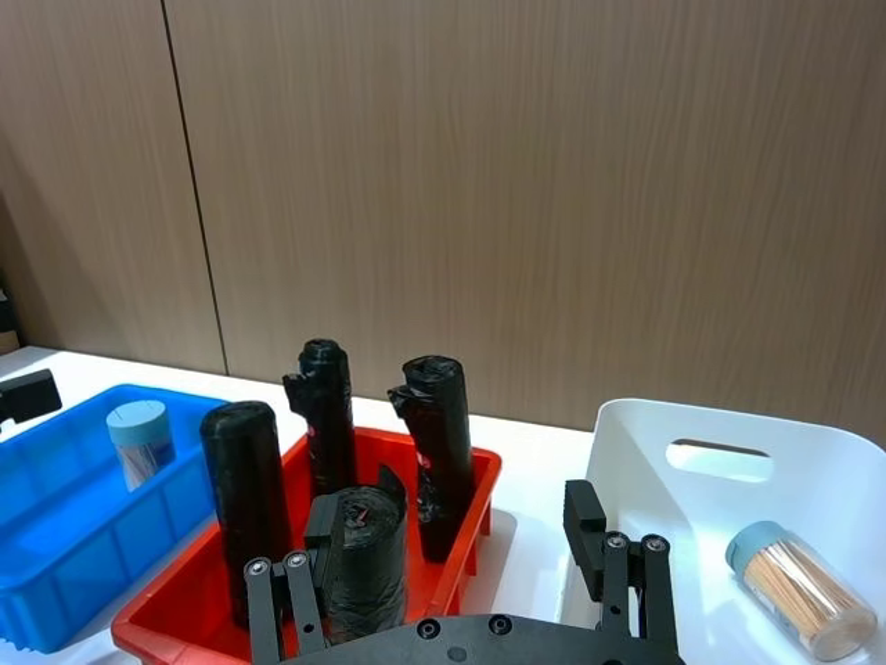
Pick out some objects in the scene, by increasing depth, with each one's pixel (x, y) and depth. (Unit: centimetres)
1. black plastic bag roll: [367, 597]; 24.2 cm
2. black plastic bag roll: [240, 444]; 32.6 cm
3. red plastic basket: [182, 617]; 34.3 cm
4. blue plastic basket: [74, 538]; 36.6 cm
5. black plastic bag roll: [432, 405]; 38.7 cm
6. black plastic bag roll: [320, 392]; 43.4 cm
7. white plastic bin: [694, 478]; 45.0 cm

